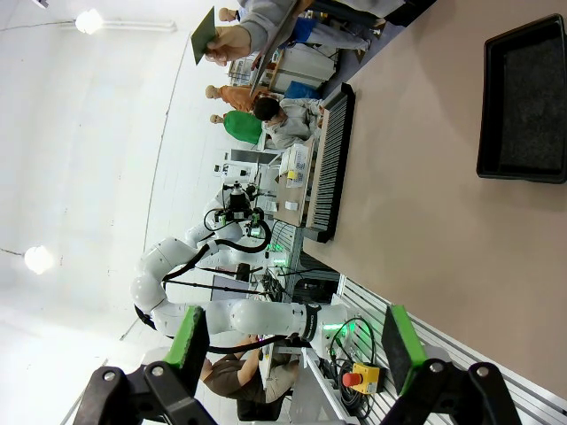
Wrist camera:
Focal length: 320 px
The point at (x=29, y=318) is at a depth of 3.69 m.
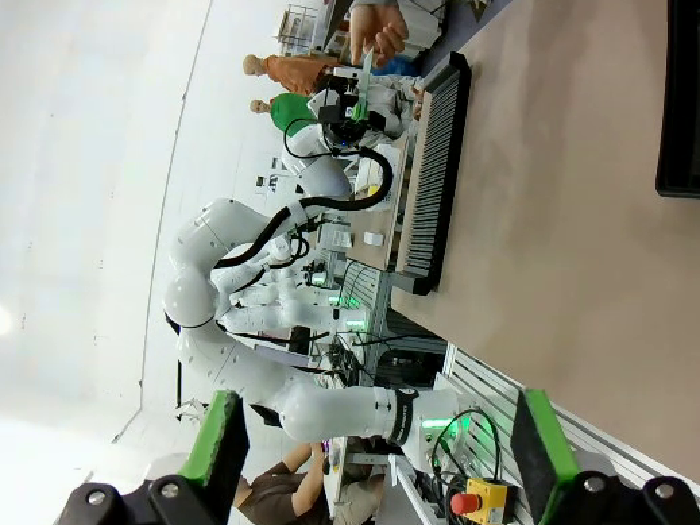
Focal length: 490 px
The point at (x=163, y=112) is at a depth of 5.22 m.
